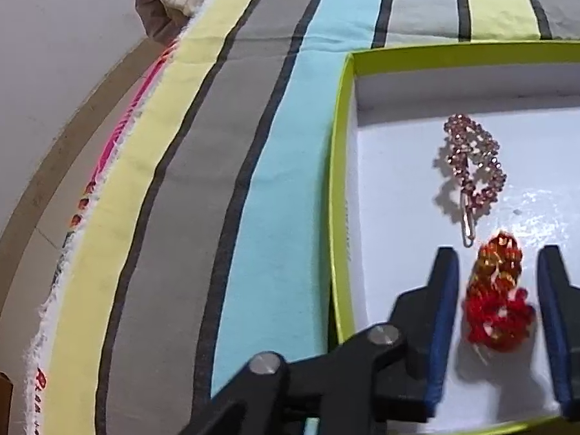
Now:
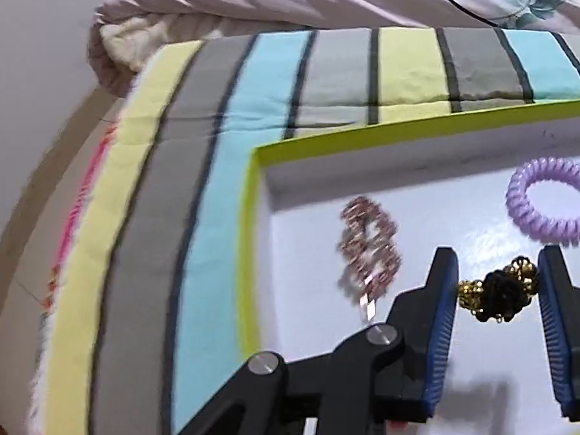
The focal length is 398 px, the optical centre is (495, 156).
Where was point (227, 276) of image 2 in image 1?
[301, 189]
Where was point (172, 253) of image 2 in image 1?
[236, 165]
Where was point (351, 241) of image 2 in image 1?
[449, 158]
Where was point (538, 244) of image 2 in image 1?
out of view
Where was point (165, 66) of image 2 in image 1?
out of view
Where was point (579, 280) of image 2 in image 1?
out of view
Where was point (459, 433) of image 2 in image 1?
hidden
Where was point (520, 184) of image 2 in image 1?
out of view
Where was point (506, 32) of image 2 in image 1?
out of view
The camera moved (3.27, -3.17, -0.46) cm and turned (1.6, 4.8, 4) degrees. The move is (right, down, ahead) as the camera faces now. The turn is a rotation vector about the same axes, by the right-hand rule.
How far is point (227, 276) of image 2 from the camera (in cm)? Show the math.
In image 1: (301, 189)
Lens distortion: too large to triangulate
Depth ≈ 14.7 cm
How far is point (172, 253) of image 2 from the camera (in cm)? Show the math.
In image 1: (236, 165)
Lens distortion: too large to triangulate
Depth ≈ 14.6 cm
